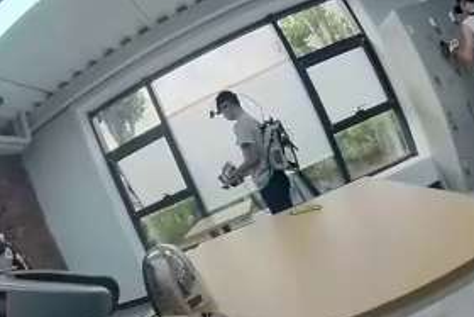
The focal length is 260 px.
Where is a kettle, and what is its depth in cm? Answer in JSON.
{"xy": [170, 278], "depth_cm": 54.8}
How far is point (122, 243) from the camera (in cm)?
296.4
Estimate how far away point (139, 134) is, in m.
3.030
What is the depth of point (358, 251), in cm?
59.1
